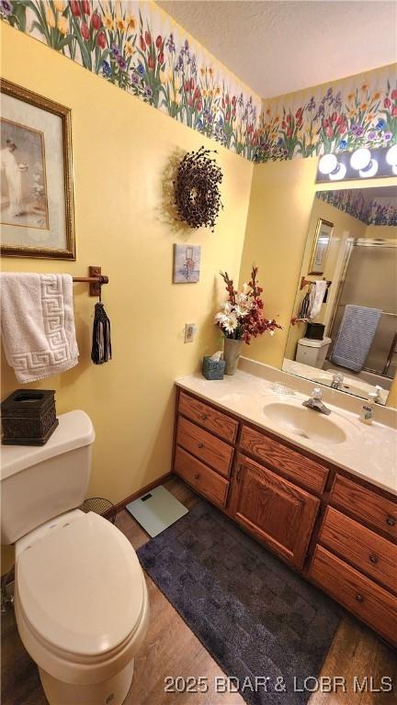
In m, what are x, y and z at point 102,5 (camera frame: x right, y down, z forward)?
(-0.33, -1.19, 0.99)

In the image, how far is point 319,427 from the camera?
1.53 m

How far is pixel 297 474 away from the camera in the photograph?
1.30 meters

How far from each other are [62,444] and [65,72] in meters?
1.29

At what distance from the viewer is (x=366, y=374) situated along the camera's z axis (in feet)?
4.98

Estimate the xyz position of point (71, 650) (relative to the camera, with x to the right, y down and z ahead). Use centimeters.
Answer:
(-34, 79, 76)

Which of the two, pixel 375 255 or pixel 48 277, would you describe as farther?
pixel 375 255

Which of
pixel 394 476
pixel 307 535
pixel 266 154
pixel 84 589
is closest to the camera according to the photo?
pixel 84 589

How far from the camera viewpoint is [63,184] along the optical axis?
1.04 m

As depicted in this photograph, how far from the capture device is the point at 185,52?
126cm

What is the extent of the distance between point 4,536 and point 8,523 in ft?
0.17

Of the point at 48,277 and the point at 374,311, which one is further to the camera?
the point at 374,311

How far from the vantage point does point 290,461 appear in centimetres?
131

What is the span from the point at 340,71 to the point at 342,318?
1152 millimetres

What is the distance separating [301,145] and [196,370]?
4.60 feet

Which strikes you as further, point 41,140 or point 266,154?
point 266,154

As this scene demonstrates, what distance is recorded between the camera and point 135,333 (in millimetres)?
1461

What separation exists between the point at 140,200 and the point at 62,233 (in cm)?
40

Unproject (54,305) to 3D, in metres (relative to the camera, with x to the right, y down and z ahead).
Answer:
(-0.52, -0.17, 1.04)

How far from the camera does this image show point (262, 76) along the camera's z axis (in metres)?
1.44

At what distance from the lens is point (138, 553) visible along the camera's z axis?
1493 millimetres

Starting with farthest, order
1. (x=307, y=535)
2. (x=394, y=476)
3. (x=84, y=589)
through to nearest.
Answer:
(x=307, y=535) > (x=394, y=476) > (x=84, y=589)

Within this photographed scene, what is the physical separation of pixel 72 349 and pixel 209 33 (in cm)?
144
